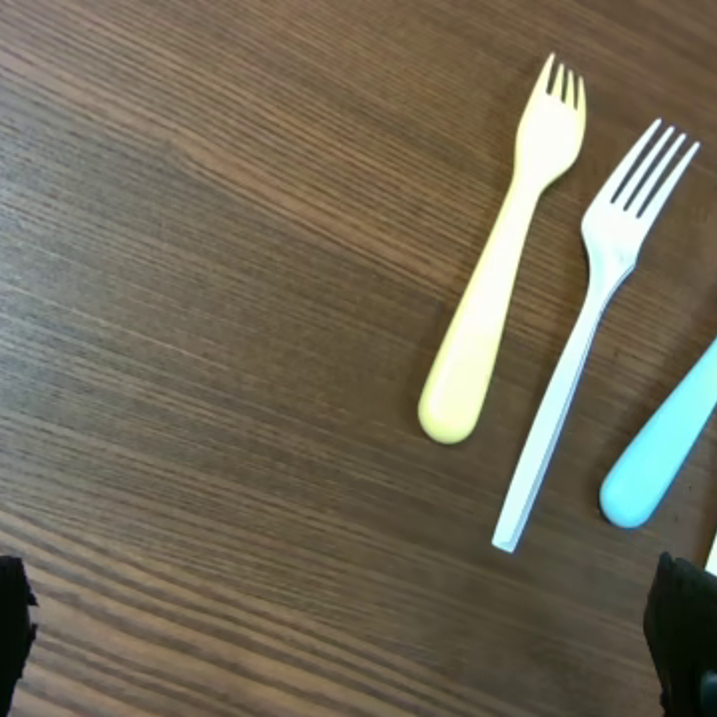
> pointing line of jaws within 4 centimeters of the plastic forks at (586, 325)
no
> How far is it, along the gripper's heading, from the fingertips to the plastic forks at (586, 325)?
15.6 centimeters
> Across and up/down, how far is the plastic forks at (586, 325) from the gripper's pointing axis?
right: 9.3 centimeters / down: 2.4 centimeters
